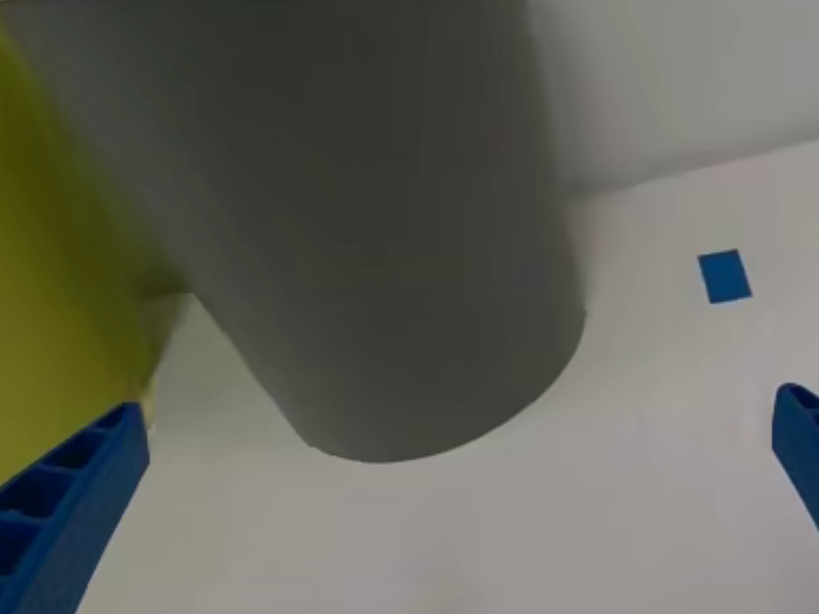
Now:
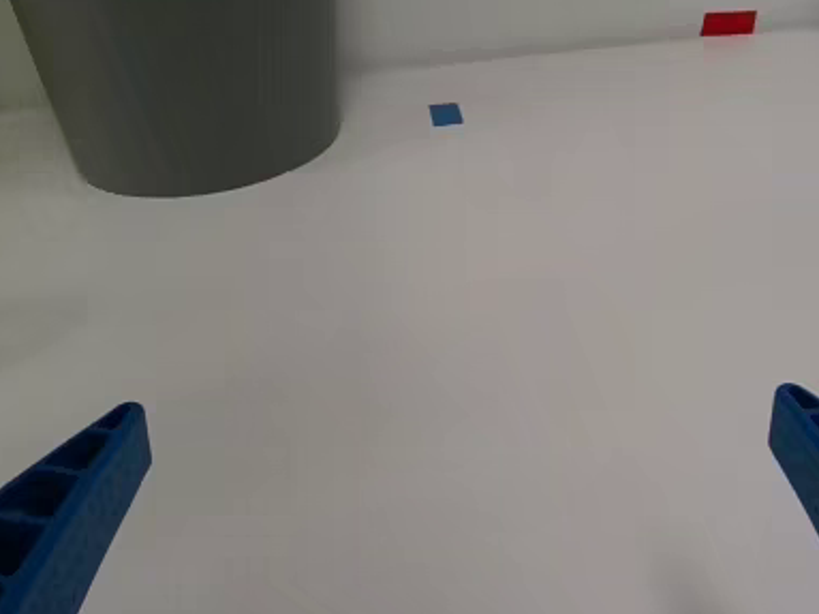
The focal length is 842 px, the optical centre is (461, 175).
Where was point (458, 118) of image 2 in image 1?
[743, 284]
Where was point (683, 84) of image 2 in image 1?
out of view
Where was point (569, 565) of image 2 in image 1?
out of view
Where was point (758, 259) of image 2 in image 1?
out of view
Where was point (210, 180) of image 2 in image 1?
[434, 437]
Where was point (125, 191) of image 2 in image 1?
[338, 450]
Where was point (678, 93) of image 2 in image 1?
out of view
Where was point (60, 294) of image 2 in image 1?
out of view
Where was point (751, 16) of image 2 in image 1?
out of view
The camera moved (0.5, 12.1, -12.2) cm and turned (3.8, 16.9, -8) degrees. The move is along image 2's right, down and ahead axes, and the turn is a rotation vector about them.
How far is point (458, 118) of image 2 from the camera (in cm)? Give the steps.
Same point in image 1: (743, 284)
Lens distortion: small
Without the rotation = (743, 284) rotated by (-3.8, -16.9, 8) degrees = (466, 355)
Parallax in y = 355 - 118 = 237 px
Pixels from centre = 355 - 175 = 180 px
Depth = (focal length · move down - pixels from centre · move ahead) / parallax = (842 · 12.1 - 180 · (-12.2)) / 237 = (10188.2 - (-2196)) / 237 = 12384.2 / 237 = 52.3 cm
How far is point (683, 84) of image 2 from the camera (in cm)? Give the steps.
Same point in image 1: out of view, so can't triangulate
Depth by eye ≈ 56.6 cm
